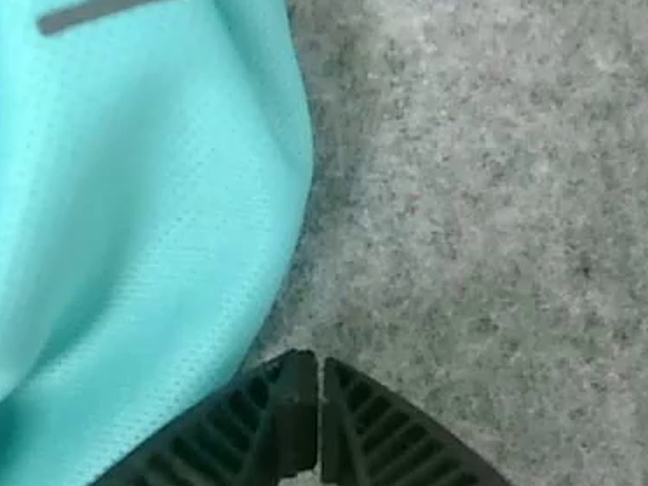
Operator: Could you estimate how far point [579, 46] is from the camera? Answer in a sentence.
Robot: Measured from the camera, point [579, 46] is 14.0 centimeters away.
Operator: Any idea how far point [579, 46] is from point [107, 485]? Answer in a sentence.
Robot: From point [579, 46] to point [107, 485] it is 10.7 centimeters.
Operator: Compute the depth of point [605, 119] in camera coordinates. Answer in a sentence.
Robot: The z-distance from the camera to point [605, 119] is 13.9 centimeters.
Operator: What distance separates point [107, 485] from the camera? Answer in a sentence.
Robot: The camera sees point [107, 485] at a depth of 9.3 centimeters.
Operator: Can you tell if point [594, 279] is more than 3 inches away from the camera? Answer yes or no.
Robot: Yes
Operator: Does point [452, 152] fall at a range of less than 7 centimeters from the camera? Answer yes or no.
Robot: No
